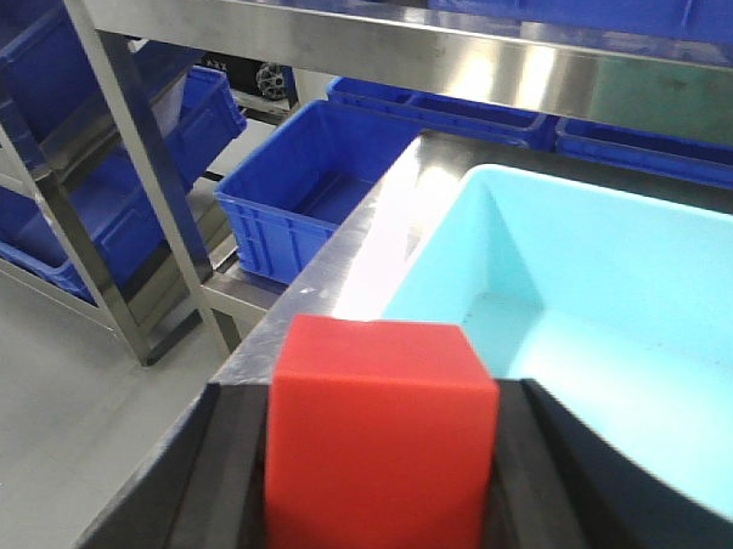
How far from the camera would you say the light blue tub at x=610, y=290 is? From the viewpoint of this photo, the light blue tub at x=610, y=290 is 363 mm away.
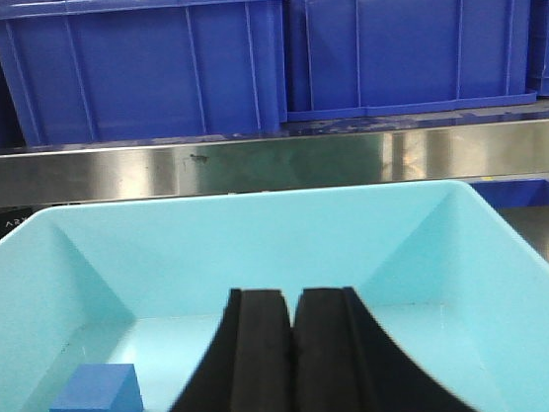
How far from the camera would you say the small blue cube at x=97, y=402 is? From the viewpoint of this photo, the small blue cube at x=97, y=402 is 265 mm away.
